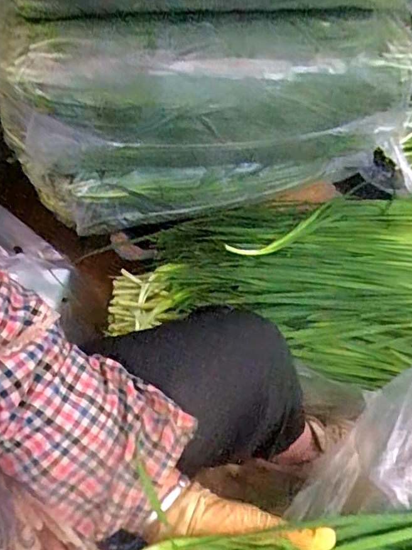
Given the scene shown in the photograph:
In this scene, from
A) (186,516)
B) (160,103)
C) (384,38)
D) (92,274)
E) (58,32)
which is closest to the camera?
(186,516)

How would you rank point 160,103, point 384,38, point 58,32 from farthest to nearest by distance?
point 384,38 → point 160,103 → point 58,32

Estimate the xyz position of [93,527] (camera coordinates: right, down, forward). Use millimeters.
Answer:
(-86, 194, 379)

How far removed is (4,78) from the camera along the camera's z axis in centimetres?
58.4

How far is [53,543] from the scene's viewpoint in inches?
15.28

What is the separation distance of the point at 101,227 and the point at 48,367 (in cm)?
49.2

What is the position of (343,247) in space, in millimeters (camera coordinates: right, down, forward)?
(210, -42, 752)

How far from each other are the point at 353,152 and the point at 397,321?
0.304m

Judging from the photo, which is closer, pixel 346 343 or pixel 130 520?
pixel 130 520

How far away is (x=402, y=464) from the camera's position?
465 mm

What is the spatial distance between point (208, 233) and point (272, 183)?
5.54 inches

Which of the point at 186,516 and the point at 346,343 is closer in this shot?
the point at 186,516

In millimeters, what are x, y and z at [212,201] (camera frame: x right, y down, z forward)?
(12, -130, 867)

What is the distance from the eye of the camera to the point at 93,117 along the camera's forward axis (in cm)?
60.4

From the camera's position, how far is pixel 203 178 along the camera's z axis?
77.3 cm

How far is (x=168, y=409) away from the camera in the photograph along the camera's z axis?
1.278 feet

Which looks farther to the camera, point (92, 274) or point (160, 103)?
point (92, 274)

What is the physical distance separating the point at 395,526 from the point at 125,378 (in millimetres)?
244

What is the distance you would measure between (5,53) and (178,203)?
0.341m

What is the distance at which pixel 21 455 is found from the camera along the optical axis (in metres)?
0.347

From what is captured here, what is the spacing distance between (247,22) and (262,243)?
1.025ft

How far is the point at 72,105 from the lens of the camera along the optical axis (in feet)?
1.912

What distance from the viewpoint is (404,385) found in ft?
1.681
